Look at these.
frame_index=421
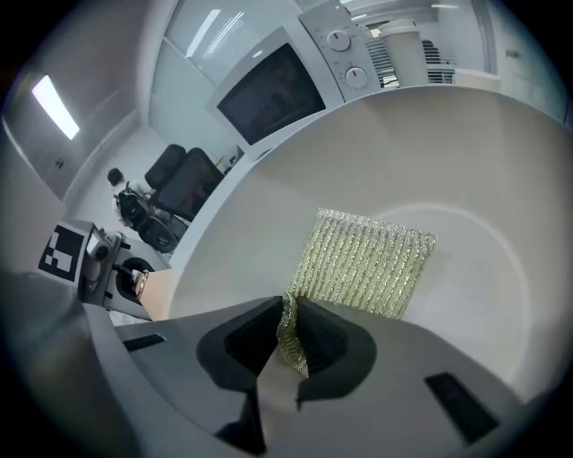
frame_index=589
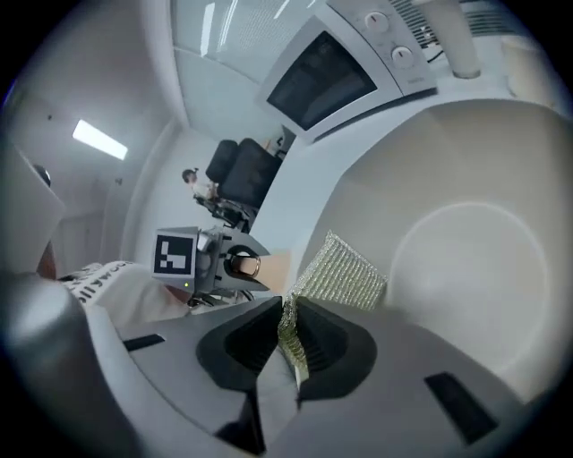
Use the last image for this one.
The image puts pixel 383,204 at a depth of 13.8 cm.
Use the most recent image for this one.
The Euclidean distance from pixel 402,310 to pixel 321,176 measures 33.1 cm.
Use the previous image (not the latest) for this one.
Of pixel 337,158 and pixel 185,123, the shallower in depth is pixel 337,158.
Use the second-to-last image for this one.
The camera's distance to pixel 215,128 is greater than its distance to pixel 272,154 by 126.1 cm.
